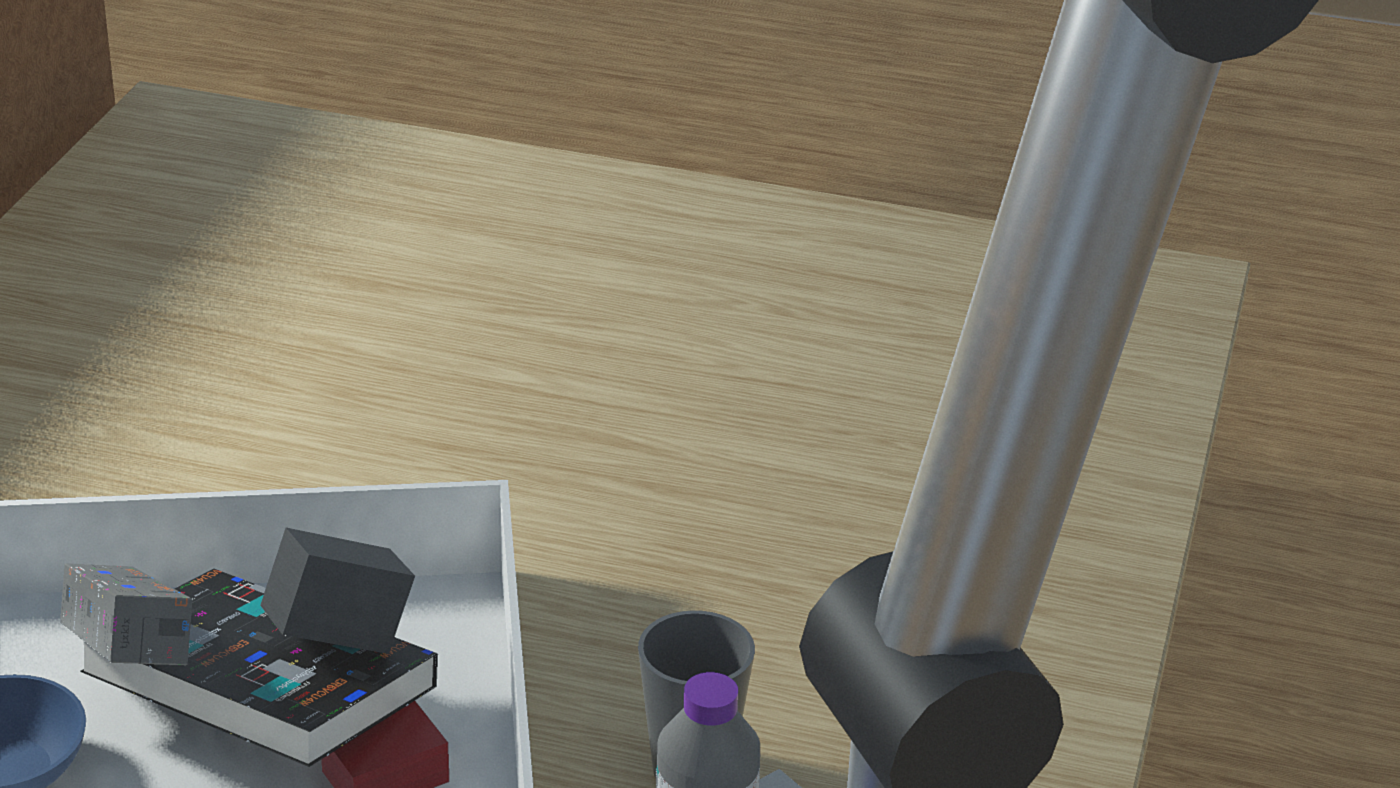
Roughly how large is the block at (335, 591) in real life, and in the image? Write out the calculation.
Real size ≈ 8.3 cm
Edge pixels: (269, 578), (404, 605)
Size in the image = √((404 − 269)² + (605 − 578)²) = 138 px
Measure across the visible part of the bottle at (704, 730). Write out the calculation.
Real size ≈ 5.2 cm
Edge pixels: (662, 730), (754, 730)
Size in the image = 754 − 662 = 92 px
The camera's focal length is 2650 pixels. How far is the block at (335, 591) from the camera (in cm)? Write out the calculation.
Depth = focal length × real size ÷ size in the image = 2650 × 8.3 ÷ 138 = 159.4 cm
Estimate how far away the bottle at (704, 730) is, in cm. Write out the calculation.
Depth = focal length × real size ÷ size in the image = 2650 × 5.2 ÷ 92 = 149.8 cm
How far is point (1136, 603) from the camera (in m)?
1.763
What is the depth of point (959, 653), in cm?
134.8
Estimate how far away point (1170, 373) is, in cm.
199.5
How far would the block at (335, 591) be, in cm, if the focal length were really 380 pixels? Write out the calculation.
Depth = focal length × real size ÷ size in the image = 380 × 8.3 ÷ 138 = 22.9 cm
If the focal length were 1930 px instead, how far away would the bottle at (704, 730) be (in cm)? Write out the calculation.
Depth = focal length × real size ÷ size in the image = 1930 × 5.2 ÷ 92 = 109.1 cm
